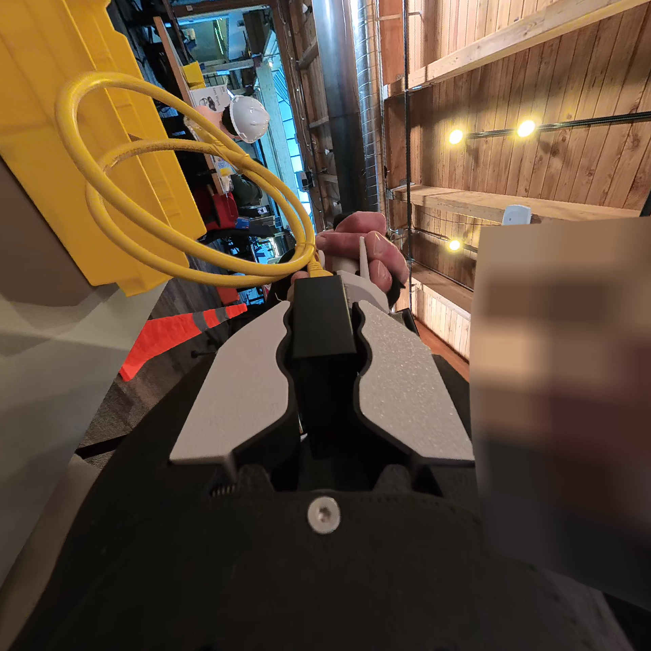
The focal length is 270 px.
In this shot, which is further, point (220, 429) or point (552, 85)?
point (552, 85)

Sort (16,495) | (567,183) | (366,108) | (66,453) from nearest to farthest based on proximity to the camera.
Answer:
(16,495) → (66,453) → (567,183) → (366,108)

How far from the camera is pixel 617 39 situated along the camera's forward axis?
5.767ft

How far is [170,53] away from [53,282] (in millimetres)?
1699

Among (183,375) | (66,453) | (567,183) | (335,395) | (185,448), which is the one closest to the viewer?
(185,448)

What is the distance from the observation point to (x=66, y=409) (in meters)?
0.21

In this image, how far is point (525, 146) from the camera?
2.52m

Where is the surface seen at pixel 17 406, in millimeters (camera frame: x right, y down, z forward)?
(-199, 52, 176)

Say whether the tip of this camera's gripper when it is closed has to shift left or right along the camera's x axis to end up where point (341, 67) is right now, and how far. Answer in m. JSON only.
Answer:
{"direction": "right", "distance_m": 0.201}

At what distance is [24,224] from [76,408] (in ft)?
0.52

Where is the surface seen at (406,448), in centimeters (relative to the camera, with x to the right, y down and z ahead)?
(1.9, 2.9, 6.4)

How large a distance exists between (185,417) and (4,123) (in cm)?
31.9

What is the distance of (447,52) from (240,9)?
4430mm

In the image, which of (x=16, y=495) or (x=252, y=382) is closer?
(x=252, y=382)

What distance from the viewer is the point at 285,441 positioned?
0.07m

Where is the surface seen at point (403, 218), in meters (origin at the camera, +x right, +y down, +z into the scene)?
(1.238, -1.700, 4.328)

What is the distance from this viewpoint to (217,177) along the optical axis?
1.59 metres

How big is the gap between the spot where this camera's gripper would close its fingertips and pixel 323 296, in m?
0.02

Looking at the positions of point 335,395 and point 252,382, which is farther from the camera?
point 335,395

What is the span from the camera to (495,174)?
9.484ft

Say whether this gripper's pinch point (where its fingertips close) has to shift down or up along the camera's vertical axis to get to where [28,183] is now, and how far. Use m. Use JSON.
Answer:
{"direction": "up", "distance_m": 0.112}

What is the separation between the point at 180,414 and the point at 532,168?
3450mm

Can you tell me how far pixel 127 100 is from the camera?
0.36 meters

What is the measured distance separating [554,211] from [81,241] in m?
2.99

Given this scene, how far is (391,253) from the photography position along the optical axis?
0.648 ft

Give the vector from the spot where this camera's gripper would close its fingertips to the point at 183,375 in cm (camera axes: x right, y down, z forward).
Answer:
(-110.0, 39.4, 196.8)

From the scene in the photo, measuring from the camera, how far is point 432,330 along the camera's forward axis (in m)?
4.74
